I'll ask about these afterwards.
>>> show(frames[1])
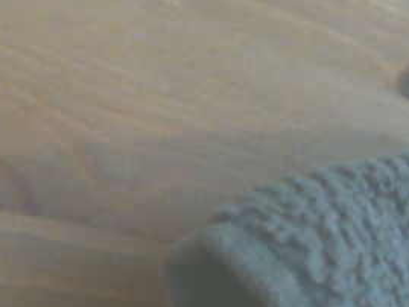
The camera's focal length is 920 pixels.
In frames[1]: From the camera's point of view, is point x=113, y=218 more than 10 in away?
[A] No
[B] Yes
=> [A]
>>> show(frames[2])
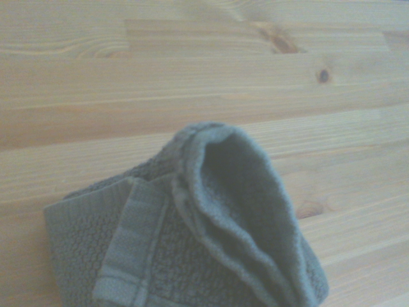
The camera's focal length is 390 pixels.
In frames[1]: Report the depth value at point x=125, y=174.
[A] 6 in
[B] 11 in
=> [A]
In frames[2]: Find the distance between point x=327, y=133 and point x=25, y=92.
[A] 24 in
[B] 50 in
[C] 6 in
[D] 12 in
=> [D]
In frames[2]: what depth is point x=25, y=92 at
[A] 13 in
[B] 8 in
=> [A]
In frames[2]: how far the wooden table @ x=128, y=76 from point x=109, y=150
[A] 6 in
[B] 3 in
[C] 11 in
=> [B]
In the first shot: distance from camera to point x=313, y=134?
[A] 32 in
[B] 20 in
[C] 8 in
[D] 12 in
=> [C]
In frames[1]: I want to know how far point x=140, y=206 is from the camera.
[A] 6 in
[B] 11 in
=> [A]
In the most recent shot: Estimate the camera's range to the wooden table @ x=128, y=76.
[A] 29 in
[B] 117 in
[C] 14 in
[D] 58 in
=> [C]
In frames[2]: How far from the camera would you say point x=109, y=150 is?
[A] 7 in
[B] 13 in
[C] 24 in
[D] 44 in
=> [B]
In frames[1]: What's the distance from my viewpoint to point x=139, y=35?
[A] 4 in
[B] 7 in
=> [B]
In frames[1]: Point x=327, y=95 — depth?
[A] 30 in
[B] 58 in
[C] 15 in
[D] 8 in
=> [D]
